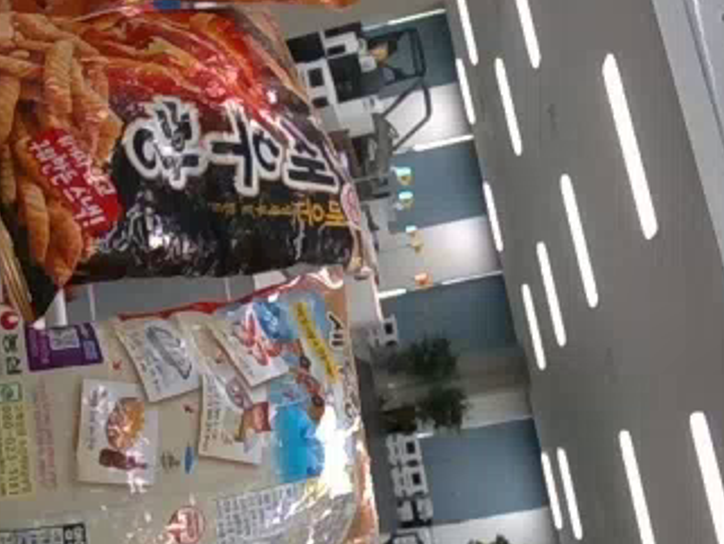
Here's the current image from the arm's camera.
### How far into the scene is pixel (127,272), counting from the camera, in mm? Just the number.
375

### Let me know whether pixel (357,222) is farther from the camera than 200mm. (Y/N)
Y.

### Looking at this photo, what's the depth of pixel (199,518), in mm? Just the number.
353

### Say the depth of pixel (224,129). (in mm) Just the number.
418

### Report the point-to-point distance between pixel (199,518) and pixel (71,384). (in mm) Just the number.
76

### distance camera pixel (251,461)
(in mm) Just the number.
373

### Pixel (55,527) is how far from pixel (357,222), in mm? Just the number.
231

